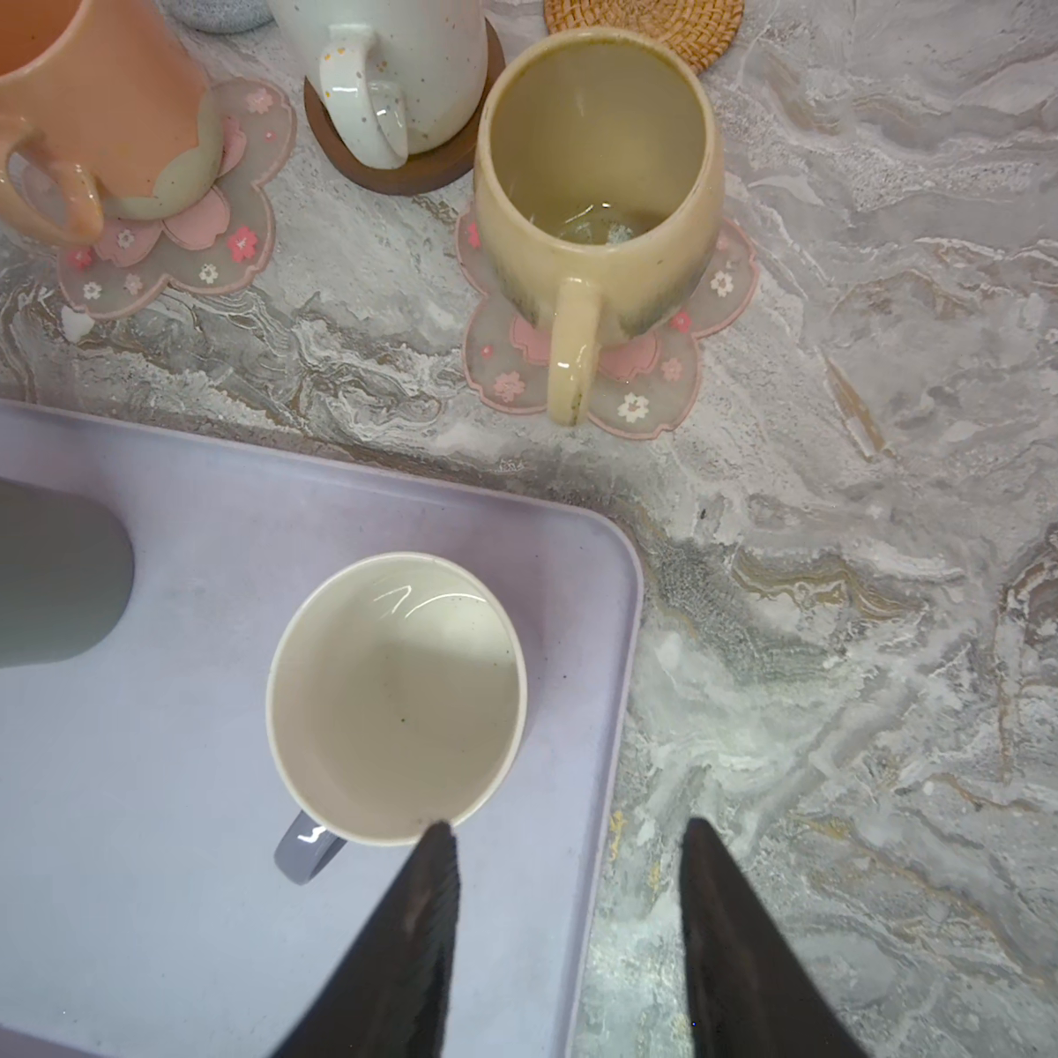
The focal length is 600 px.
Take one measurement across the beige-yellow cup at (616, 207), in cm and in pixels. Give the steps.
Real span ≈ 9.0 cm
Edge pixels: (490, 258), (722, 166)
Apparent span = sqrt((722 - 490)^2 + (258 - 166)^2) = 250 px
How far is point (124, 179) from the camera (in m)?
0.281
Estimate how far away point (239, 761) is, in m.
0.278
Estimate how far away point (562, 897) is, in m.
0.260
